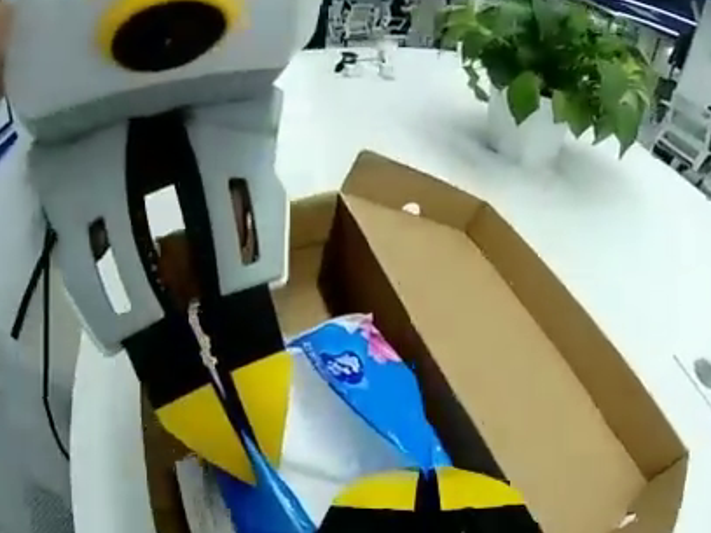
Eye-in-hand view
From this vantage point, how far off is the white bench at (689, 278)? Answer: The white bench at (689, 278) sits about 35.2 cm away.
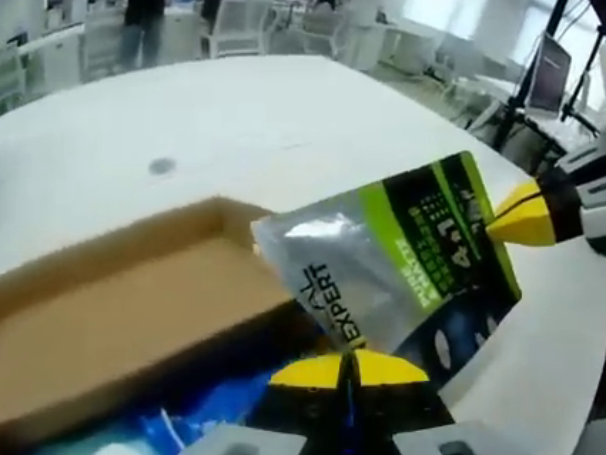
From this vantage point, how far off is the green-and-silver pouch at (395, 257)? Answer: The green-and-silver pouch at (395, 257) sits about 14.7 cm away.
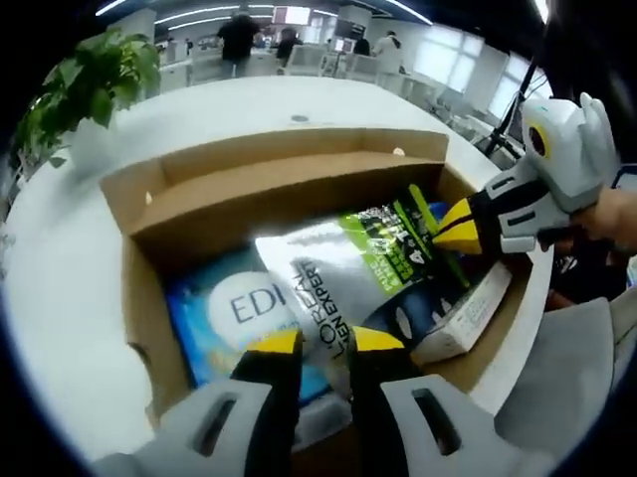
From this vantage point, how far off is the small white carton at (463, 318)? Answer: The small white carton at (463, 318) sits about 11.5 cm away.
